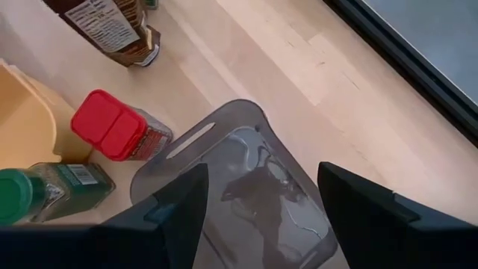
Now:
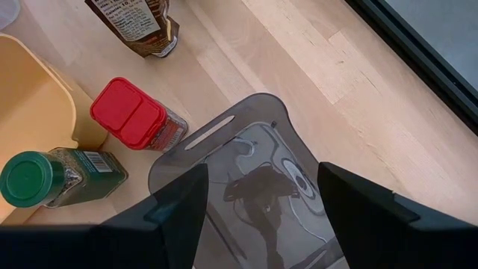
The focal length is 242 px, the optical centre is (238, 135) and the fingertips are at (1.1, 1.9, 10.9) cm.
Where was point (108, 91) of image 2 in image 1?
[87, 104]
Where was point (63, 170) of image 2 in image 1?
[44, 185]
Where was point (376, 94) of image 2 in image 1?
[358, 93]
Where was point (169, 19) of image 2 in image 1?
[150, 28]
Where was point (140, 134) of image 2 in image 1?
[120, 146]
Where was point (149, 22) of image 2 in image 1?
[128, 33]
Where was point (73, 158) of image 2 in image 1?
[55, 172]
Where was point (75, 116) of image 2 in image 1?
[55, 130]
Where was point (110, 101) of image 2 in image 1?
[90, 114]
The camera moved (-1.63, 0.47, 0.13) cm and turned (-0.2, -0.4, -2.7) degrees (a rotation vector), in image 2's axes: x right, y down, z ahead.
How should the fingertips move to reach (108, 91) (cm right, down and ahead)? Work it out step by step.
Same point in image 1: (87, 104)
Lens distortion: small
With the camera's turn undone = (87, 104) rotated by (0.2, 0.4, 2.7) degrees = (91, 96)
Shift in x = 91 - 108 = -17 px
Pixels from centre = 91 - 238 = -147 px
Depth = (focal length * move right - pixels from centre * move ahead) / shift = (242 * (-1.63) - (-147) * 0.13) / (-17) = (-394.46 - (-19.11)) / (-17) = -375.35 / (-17) = 22.1 cm
Right of the camera = (x - centre x) * depth / focal length = (108 - 238) * 22.1 / 242 = -11.9 cm
Down from the camera = (y - centre y) * depth / focal length = (91 - 135) * 22.1 / 242 = -4.0 cm
Offset = (right, down, depth) - fingertips = (-11.9, -4.0, 22.1) - (1.1, 1.9, 10.9) = (-13.0, -5.9, 11.2) cm
Between the fingers? no
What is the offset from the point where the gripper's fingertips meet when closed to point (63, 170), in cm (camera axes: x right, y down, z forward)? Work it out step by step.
Same point in image 1: (44, 185)
Lens distortion: small
With the camera's turn undone = (44, 185) rotated by (0.2, 0.4, 2.7) degrees = (45, 175)
Shift in x = 45 - 63 = -18 px
Pixels from centre = 45 - 238 = -193 px
Depth = (focal length * move right - pixels from centre * move ahead) / shift = (242 * (-1.63) - (-193) * 0.13) / (-18) = (-394.46 - (-25.09)) / (-18) = -369.37 / (-18) = 20.5 cm
Right of the camera = (x - centre x) * depth / focal length = (63 - 238) * 20.5 / 242 = -14.8 cm
Down from the camera = (y - centre y) * depth / focal length = (170 - 135) * 20.5 / 242 = 3.0 cm
Offset = (right, down, depth) - fingertips = (-14.8, 3.0, 20.5) - (1.1, 1.9, 10.9) = (-15.9, 1.1, 9.6) cm
Between the fingers? no
